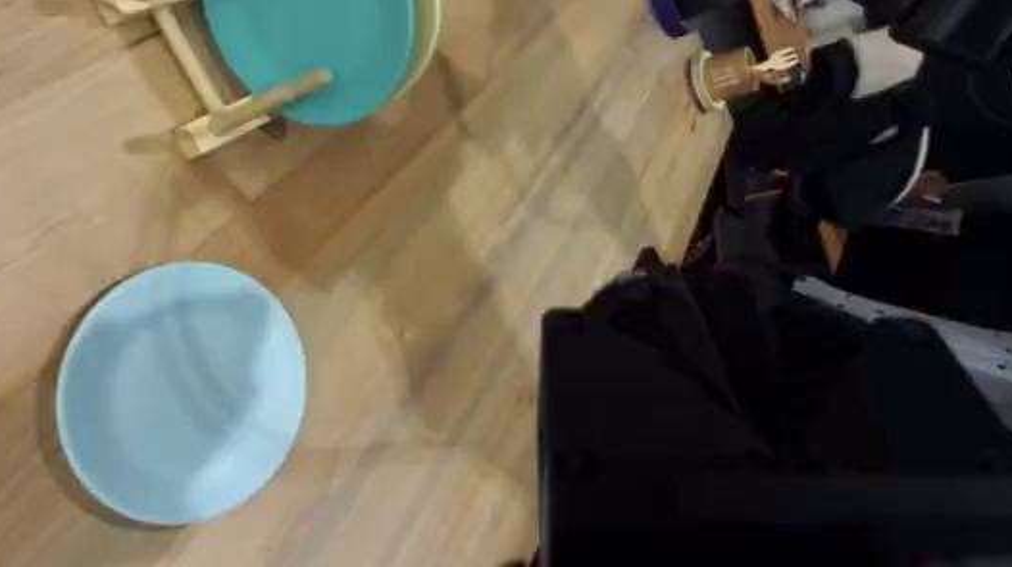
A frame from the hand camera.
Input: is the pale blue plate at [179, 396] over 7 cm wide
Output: Yes.
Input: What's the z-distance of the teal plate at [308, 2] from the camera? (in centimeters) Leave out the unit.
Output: 32.8
